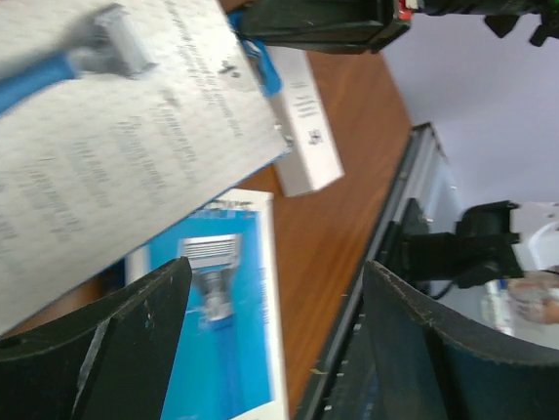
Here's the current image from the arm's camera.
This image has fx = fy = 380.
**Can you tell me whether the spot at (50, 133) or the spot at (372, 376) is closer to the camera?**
the spot at (50, 133)

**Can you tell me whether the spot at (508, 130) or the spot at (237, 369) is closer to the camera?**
the spot at (237, 369)

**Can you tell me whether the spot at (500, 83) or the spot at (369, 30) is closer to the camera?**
the spot at (369, 30)

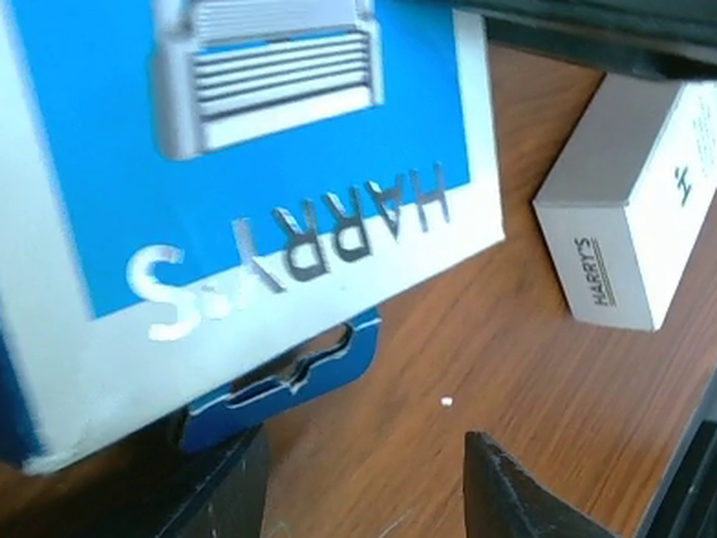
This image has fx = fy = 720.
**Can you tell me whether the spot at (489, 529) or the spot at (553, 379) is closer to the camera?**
the spot at (489, 529)

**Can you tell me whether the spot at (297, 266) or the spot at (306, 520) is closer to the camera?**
the spot at (297, 266)

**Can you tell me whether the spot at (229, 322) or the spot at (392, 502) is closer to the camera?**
the spot at (229, 322)

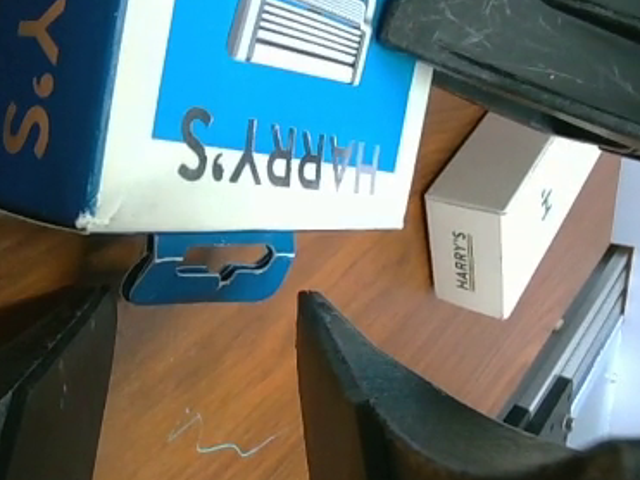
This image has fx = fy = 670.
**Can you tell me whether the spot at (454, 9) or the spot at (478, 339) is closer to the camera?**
the spot at (454, 9)

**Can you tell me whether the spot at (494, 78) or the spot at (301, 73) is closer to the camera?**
the spot at (301, 73)

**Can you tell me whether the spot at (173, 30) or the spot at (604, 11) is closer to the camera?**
the spot at (173, 30)

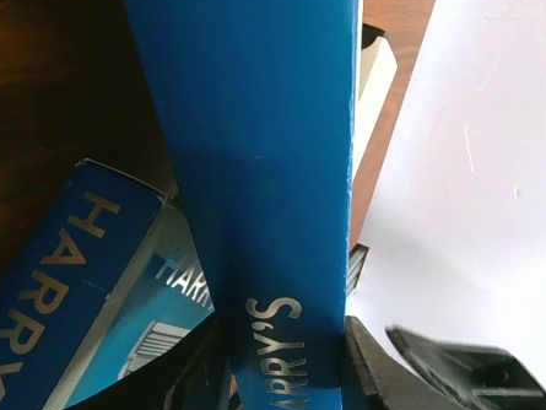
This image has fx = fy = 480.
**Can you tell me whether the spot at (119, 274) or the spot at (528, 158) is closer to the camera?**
the spot at (119, 274)

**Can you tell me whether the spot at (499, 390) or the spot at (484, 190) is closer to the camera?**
the spot at (499, 390)

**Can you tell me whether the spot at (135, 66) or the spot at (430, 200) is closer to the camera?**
the spot at (135, 66)

